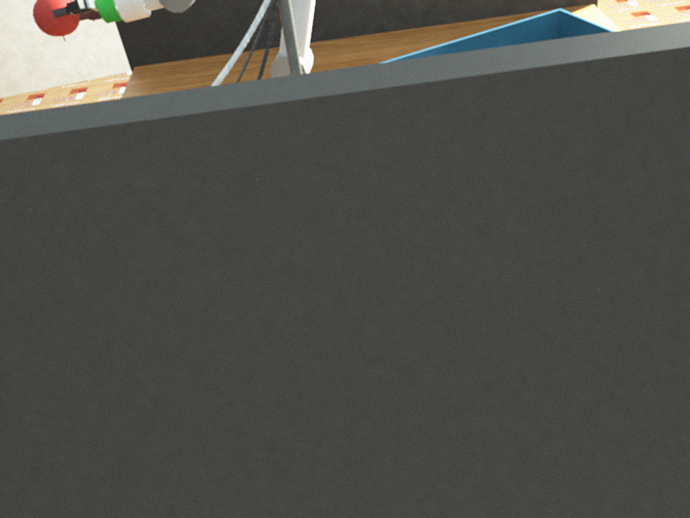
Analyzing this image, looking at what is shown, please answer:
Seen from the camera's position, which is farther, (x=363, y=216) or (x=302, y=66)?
(x=302, y=66)

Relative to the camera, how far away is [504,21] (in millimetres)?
1653

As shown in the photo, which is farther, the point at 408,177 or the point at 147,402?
the point at 147,402

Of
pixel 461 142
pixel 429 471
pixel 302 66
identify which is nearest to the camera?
pixel 461 142

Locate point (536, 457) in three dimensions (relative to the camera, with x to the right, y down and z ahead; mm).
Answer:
(103, 107, 358)

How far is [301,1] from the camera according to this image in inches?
45.55

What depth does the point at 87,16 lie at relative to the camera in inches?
51.33

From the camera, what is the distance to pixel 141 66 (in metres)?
1.69

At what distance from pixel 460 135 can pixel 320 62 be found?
1422mm

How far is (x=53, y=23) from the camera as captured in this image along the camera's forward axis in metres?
1.23

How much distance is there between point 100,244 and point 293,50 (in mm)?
743

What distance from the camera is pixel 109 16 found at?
1247mm

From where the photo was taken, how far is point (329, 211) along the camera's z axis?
0.25m

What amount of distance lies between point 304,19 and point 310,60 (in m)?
0.10

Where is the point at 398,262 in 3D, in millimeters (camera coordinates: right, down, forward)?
(21, 2, 265)

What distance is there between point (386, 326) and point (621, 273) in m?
0.10

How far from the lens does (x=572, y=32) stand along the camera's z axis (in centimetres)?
108.2

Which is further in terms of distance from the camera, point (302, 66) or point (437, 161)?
point (302, 66)

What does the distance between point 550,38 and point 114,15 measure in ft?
2.61

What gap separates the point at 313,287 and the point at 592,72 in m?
0.13

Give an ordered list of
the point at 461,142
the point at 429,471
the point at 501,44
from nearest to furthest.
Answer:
the point at 461,142 → the point at 429,471 → the point at 501,44

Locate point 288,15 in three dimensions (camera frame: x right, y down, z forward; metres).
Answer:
(-0.077, -0.331, 0.903)

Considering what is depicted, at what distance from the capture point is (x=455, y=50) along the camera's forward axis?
1048 millimetres
